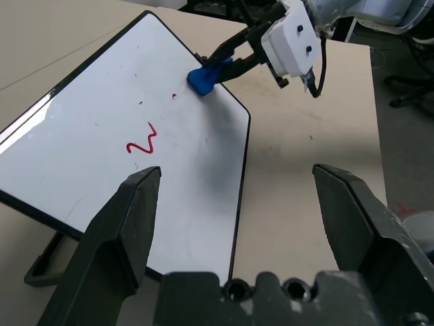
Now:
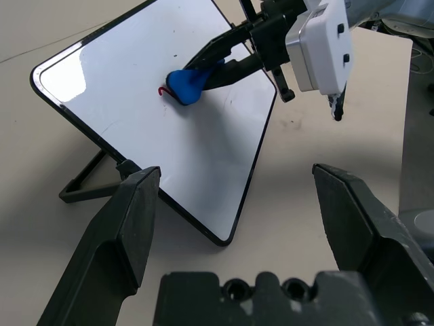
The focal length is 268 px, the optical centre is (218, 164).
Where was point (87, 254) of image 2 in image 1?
on the gripper
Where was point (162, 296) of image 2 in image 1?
on the gripper
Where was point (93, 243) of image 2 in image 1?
on the gripper
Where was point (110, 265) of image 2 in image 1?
on the gripper
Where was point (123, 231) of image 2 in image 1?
on the gripper
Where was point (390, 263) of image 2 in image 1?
on the gripper
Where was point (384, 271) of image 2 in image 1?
on the gripper
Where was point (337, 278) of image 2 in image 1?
on the gripper
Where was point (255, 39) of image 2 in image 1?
moved
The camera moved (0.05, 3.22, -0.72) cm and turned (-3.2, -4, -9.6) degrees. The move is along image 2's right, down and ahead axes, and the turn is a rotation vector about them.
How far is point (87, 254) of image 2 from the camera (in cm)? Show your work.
Match in image 1: it moves with the camera, so can't triangulate
Depth ≈ 7.0 cm
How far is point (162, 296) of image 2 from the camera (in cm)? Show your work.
Match in image 1: it moves with the camera, so can't triangulate
Depth ≈ 6.0 cm
